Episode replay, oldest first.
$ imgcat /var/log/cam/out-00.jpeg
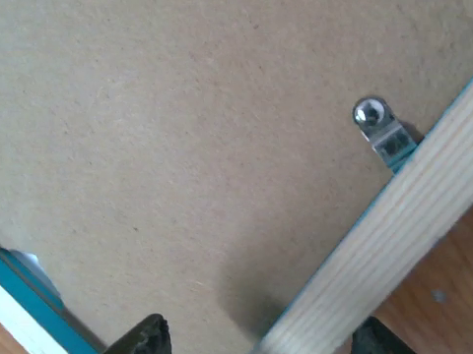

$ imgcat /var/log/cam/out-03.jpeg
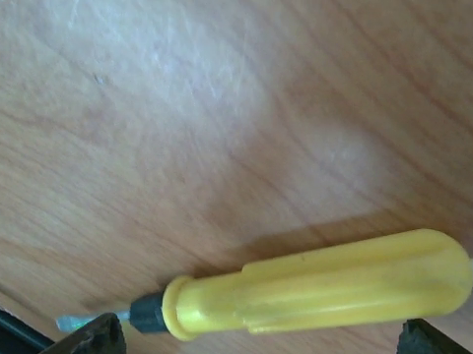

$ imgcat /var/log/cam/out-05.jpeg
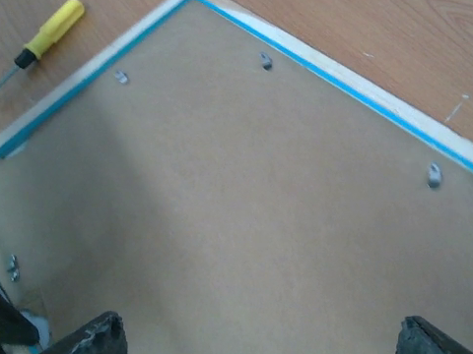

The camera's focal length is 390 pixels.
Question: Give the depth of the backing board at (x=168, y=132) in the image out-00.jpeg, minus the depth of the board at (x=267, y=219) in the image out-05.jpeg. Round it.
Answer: -18 cm

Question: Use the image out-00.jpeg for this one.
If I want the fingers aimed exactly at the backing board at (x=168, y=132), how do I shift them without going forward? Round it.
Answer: 3 cm left, then 4 cm up

